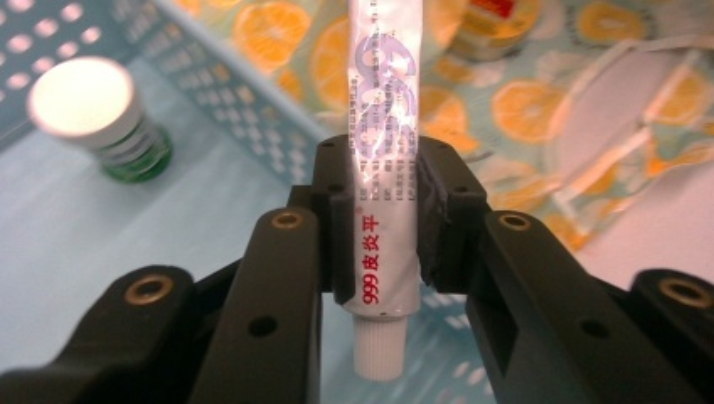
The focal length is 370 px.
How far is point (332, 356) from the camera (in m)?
0.186
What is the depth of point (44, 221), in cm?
19.3
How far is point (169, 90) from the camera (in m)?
0.222
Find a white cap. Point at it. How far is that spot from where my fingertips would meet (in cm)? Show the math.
Where the fingertips would meet: pixel (373, 186), depth ≈ 10.8 cm
White cap: pixel (379, 334), depth ≈ 9.0 cm
Forward = object depth - fingertip depth = 9.0 - 10.8 = -1.8 cm
Right of the fingertips ≈ 0.1 cm
Down from the fingertips ≈ 3.7 cm
Total distance = √(forward² + right² + down²) = √((-1.8)² + 0.1² + 3.7²) = 4.1 cm
